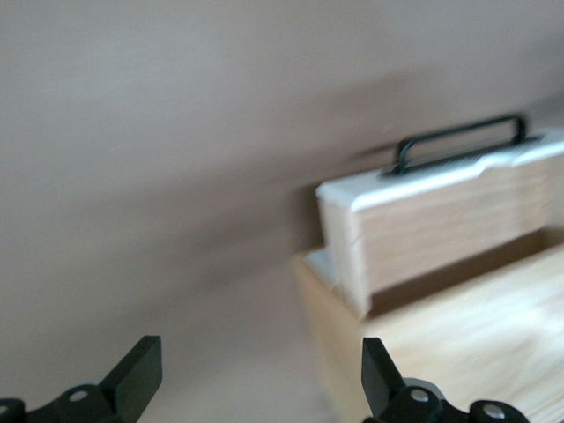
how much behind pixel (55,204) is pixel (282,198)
3.4 inches

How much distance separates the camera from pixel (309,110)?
18.0 inches

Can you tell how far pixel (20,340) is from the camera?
16.4 inches

